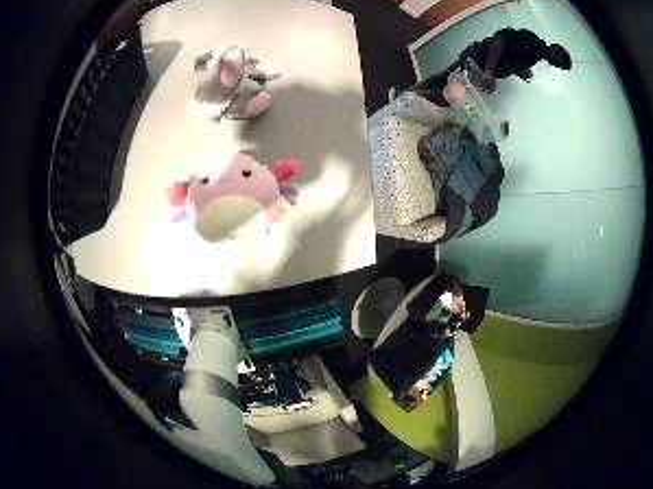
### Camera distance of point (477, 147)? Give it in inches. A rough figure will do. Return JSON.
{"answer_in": 26}

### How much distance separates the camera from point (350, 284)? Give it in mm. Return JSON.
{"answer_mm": 1371}

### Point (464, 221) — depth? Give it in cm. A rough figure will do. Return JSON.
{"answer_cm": 76}

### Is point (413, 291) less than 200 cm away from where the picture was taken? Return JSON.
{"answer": true}

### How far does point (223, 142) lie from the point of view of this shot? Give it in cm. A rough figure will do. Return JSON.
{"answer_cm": 21}

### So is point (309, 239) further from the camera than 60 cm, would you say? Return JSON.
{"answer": false}

